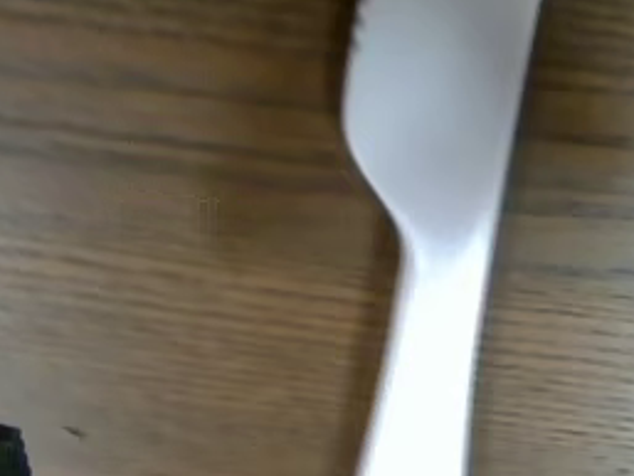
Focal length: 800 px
- The point at (383,43) is it farther from camera than the point at (630,459)? True or false?
- False.
- distance from camera to the point at (615,225)? (in inches)
- Roughly 4.6 inches from the viewpoint.
- Please give distance of the point at (383,43) from the point at (630,459). (in inches)
- Looks like 3.4 inches.
